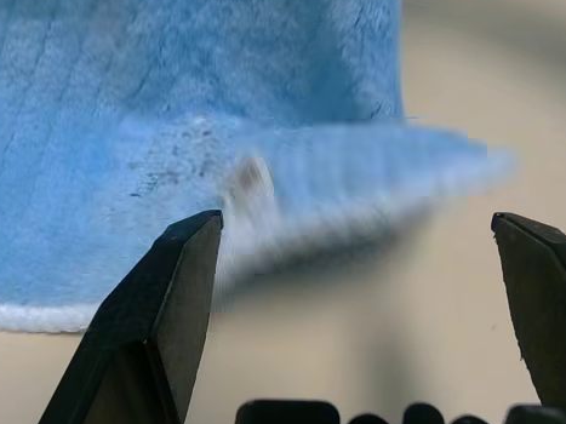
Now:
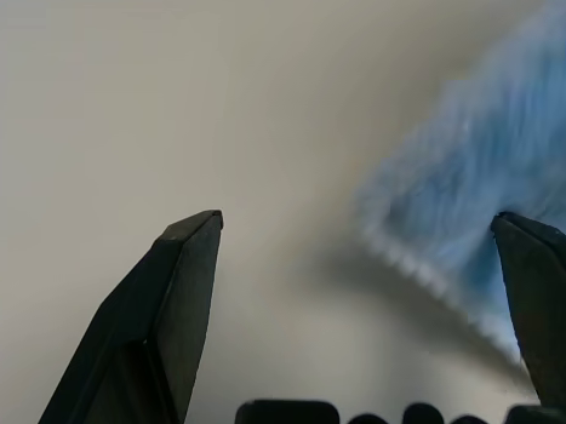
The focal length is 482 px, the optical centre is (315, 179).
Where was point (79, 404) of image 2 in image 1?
on the gripper
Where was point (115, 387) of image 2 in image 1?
on the gripper
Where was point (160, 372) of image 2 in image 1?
on the gripper
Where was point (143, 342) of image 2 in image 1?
on the gripper
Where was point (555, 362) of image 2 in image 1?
on the gripper
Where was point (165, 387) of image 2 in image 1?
on the gripper
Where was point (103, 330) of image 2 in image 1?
on the gripper
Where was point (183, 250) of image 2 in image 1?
on the gripper
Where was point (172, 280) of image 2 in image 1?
on the gripper
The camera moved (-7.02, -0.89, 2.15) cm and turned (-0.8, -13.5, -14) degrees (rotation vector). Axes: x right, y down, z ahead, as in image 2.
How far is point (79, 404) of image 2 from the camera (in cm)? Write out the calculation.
In image 1: it moves with the camera, so can't triangulate
Depth by eye ≈ 6.2 cm
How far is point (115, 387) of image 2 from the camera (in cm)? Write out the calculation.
In image 1: it moves with the camera, so can't triangulate
Depth by eye ≈ 6.9 cm
